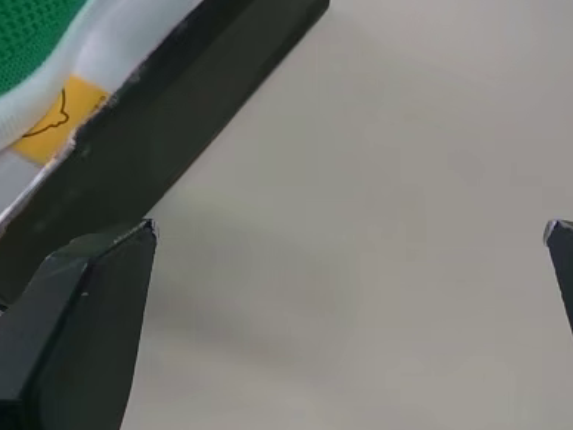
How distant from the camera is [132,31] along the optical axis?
0.223 meters

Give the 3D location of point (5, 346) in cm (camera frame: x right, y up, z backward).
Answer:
(-3.1, -1.5, -6.5)

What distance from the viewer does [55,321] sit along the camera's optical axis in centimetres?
6.8

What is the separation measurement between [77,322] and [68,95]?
0.545ft

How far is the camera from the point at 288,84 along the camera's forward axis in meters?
0.221

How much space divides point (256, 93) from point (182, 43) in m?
0.064

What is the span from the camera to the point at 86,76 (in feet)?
0.714

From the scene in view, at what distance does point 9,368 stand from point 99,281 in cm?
1.7

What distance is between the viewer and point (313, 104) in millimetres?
219

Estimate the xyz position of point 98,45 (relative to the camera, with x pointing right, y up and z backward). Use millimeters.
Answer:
(-71, 64, -221)

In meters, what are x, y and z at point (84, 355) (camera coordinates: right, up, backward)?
(-0.025, -0.017, -0.072)

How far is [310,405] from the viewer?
18.1 cm

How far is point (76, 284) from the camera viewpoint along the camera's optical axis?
0.073 meters

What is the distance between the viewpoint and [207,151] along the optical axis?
21.2 cm

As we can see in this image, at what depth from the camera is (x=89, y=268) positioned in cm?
7.6
